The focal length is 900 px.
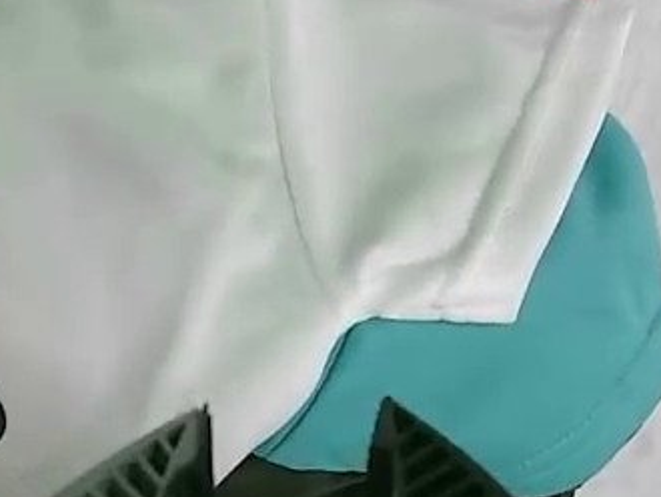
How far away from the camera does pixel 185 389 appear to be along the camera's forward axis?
0.20 m

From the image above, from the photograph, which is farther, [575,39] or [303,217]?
[575,39]

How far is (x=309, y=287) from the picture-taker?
205mm

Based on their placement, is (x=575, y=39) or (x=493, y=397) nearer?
(x=493, y=397)

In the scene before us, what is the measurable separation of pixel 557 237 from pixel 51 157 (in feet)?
0.39

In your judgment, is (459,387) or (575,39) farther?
(575,39)

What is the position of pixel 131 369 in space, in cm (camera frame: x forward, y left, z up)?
(19.8, 4.4, -2.7)

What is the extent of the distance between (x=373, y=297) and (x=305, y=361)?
21 mm

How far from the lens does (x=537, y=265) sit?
0.21 meters

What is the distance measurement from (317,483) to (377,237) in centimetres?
7.4

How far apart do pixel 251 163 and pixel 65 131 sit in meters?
0.04

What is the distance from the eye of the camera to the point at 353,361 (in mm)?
206

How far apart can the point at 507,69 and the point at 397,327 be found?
75 mm

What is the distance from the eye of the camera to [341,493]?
244 mm

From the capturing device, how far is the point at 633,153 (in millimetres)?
235

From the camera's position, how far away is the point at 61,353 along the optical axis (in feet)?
0.64

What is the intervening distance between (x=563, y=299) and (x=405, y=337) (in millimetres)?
41

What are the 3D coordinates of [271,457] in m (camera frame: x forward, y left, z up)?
(0.217, 0.014, -0.051)

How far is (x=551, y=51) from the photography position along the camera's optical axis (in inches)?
9.45

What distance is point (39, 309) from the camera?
0.637ft

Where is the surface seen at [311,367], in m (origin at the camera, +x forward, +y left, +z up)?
(0.203, 0.004, -0.027)
